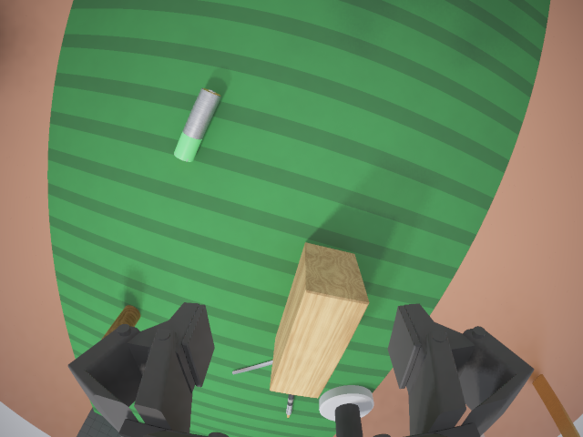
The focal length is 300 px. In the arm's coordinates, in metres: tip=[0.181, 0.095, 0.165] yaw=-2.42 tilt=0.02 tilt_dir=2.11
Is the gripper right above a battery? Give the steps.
Battery: pixel (197, 125)
Where the gripper would land: (302, 183)
Gap right in the image ≈ -0.096 m
Gap up in the image ≈ 0.063 m
Image right, in the arm's axes = (cos(yaw), sin(yaw)) = (cos(-2.42), sin(-2.42)) = (-0.751, -0.661)
Image up, in the arm's axes = (-sin(yaw), cos(yaw)) = (0.661, -0.751)
Move = gap right × image right + gap up × image up = -0.096 × (-0.751, -0.661) + 0.063 × (0.661, -0.751) = (0.114, 0.016) m
Goal = tip + move = (0.181, 0.095) + (0.114, 0.016) = (0.295, 0.111) m
Length of the move = √(0.114² + 0.016²) = 0.115 m
Lined up (within 0.02 m)? 0.115 ≥ 0.02, so no
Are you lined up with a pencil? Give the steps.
Pencil: pixel (290, 404)
Where the gripper would land: (302, 183)
Gap right in the image ≈ -0.019 m
Gap up in the image ≈ -0.363 m
Image right, in the arm's axes = (cos(yaw), sin(yaw)) = (cos(-2.42), sin(-2.42)) = (-0.751, -0.661)
Image up, in the arm's axes = (-sin(yaw), cos(yaw)) = (0.661, -0.751)
Move = gap right × image right + gap up × image up = -0.019 × (-0.751, -0.661) + (-0.363) × (0.661, -0.751) = (-0.226, 0.285) m
Goal = tip + move = (0.181, 0.095) + (-0.226, 0.285) = (-0.045, 0.380) m
Length of the move = √((-0.226)² + 0.285²) = 0.364 m
Lined up (within 0.02 m)? 0.364 ≥ 0.02, so no
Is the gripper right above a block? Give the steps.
Block: pixel (317, 320)
Where the gripper would land: (302, 183)
Gap right in the image ≈ 0.013 m
Gap up in the image ≈ -0.097 m
Image right, in the arm's axes = (cos(yaw), sin(yaw)) = (cos(-2.42), sin(-2.42)) = (-0.751, -0.661)
Image up, in the arm's axes = (-sin(yaw), cos(yaw)) = (0.661, -0.751)
Move = gap right × image right + gap up × image up = 0.013 × (-0.751, -0.661) + (-0.097) × (0.661, -0.751) = (-0.074, 0.064) m
Goal = tip + move = (0.181, 0.095) + (-0.074, 0.064) = (0.107, 0.159) m
Length of the move = √((-0.074)² + 0.064²) = 0.098 m
Lined up (within 0.02 m)? 0.098 ≥ 0.02, so no
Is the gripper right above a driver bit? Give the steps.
Driver bit: pixel (252, 367)
Where the gripper would land: (302, 183)
Gap right in the image ≈ -0.071 m
Gap up in the image ≈ -0.269 m
Image right, in the arm's axes = (cos(yaw), sin(yaw)) = (cos(-2.42), sin(-2.42)) = (-0.751, -0.661)
Image up, in the arm's axes = (-sin(yaw), cos(yaw)) = (0.661, -0.751)
Move = gap right × image right + gap up × image up = -0.071 × (-0.751, -0.661) + (-0.269) × (0.661, -0.751) = (-0.124, 0.249) m
Goal = tip + move = (0.181, 0.095) + (-0.124, 0.249) = (0.057, 0.344) m
Length of the move = √((-0.124)² + 0.249²) = 0.278 m
Lined up (within 0.02 m)? 0.278 ≥ 0.02, so no
